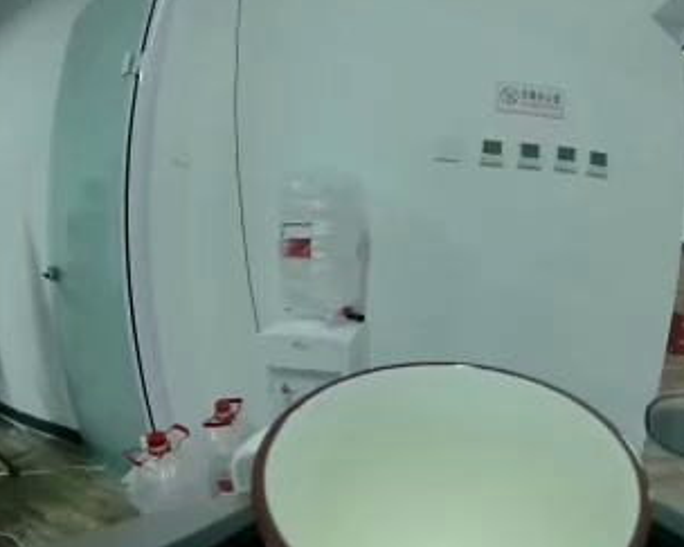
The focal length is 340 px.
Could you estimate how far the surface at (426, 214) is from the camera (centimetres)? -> ~118.1 cm
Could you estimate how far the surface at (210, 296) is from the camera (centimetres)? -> ~139.3 cm
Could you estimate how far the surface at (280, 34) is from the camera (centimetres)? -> ~128.2 cm
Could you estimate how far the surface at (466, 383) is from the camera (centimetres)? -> ~9.5 cm
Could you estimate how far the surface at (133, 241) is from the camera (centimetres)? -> ~115.3 cm
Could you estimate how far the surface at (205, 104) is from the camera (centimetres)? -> ~135.7 cm
